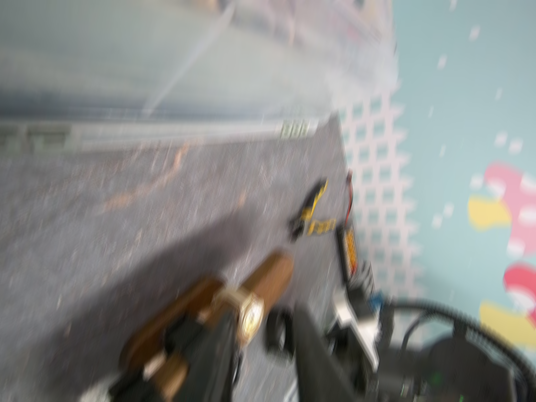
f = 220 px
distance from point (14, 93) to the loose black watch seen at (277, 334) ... 38.3 centimetres
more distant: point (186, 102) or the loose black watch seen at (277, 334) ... the loose black watch seen at (277, 334)
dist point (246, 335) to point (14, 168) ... 23.6 centimetres
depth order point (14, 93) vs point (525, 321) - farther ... point (525, 321)
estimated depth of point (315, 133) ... 54.0 centimetres
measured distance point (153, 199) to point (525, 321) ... 81.4 centimetres
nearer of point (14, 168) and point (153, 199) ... point (14, 168)
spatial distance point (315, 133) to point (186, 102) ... 44.4 centimetres
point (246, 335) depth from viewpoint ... 22.2 centimetres
